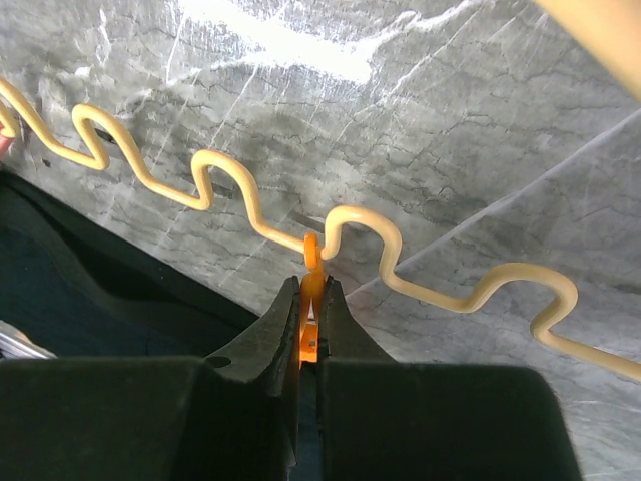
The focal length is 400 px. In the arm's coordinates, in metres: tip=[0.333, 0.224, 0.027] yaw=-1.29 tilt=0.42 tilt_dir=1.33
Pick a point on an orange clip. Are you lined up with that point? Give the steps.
Orange clip: pixel (312, 285)
Spot straight below the gripper: (326, 265)
Offset right in the picture ≈ 0.005 m, after correcting for the viewing angle (in raw pixels, the point is left of the landing spot)
Offset up in the picture ≈ 0.013 m, after correcting for the viewing angle (in raw pixels, the point is below the landing spot)
Picture right, in the arm's axes = (cos(yaw), sin(yaw)) = (cos(-1.29), sin(-1.29)) = (0.277, -0.961)
Picture up, in the arm's axes = (-sin(yaw), cos(yaw)) = (0.961, 0.277)
Move = offset right * picture right + offset up * picture up = 0.005 * (0.277, -0.961) + 0.013 * (0.961, 0.277) = (0.014, -0.001) m
Target = tip + move = (0.333, 0.224) + (0.014, -0.001) = (0.347, 0.223) m
Distance to move = sqrt(0.014^2 + (-0.001)^2) = 0.014 m
Lined up (within 0.02 m)? 0.014 < 0.02, so yes
